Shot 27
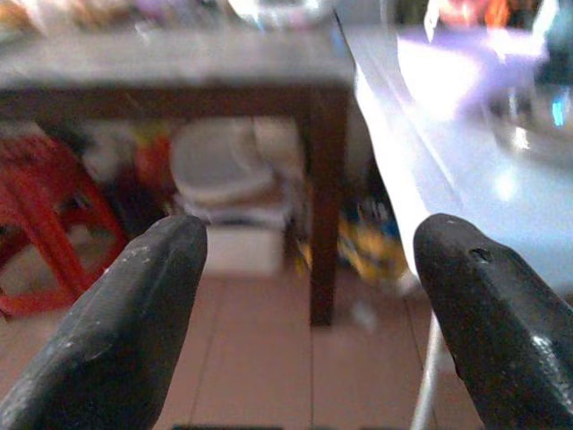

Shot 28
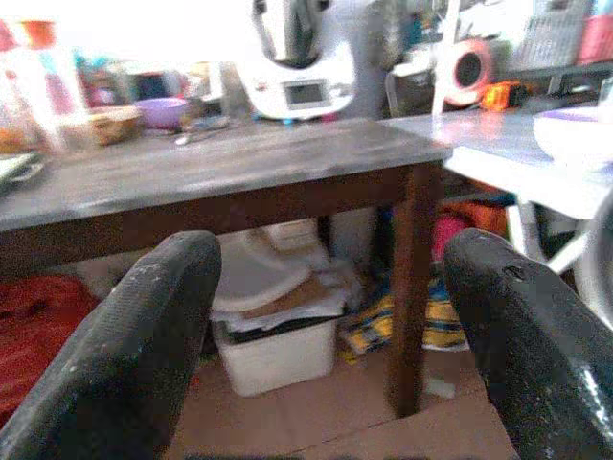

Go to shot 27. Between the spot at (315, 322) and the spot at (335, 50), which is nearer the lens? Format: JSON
{"estimate": "spot at (335, 50)"}
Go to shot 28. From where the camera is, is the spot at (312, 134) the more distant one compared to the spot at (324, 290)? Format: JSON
{"estimate": false}
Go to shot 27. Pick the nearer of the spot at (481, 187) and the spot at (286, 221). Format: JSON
{"estimate": "spot at (481, 187)"}
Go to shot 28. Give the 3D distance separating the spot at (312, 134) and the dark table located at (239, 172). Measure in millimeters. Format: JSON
{"estimate_mm": 255}
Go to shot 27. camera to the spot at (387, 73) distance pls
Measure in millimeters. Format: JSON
{"estimate_mm": 533}
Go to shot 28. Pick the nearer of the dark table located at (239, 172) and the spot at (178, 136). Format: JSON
{"estimate": "dark table located at (239, 172)"}
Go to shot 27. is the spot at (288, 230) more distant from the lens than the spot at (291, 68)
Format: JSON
{"estimate": true}
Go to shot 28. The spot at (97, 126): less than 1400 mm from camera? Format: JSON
{"estimate": true}
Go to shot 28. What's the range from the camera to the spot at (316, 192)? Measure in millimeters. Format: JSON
{"estimate_mm": 575}
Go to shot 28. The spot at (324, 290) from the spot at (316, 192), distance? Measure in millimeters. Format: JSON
{"estimate_mm": 478}
